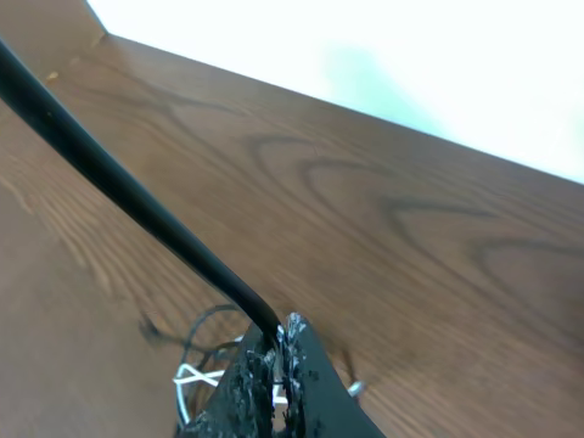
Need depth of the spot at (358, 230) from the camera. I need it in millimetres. Around 405mm
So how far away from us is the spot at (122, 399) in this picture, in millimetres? Around 369mm
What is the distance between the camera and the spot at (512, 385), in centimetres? Around 30.3cm
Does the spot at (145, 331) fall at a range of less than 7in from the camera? No
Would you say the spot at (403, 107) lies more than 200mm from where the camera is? Yes
